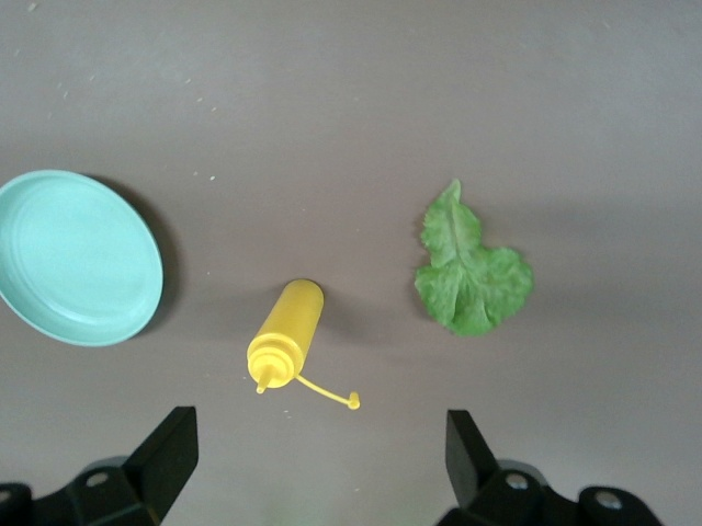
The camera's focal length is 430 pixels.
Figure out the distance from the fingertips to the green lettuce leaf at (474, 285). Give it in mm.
323
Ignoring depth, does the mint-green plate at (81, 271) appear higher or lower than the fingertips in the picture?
higher
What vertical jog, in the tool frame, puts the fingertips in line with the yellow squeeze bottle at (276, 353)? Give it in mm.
down 31
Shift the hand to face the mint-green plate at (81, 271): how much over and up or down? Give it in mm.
left 297 and up 15
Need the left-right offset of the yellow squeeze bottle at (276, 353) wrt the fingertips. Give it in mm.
left 49
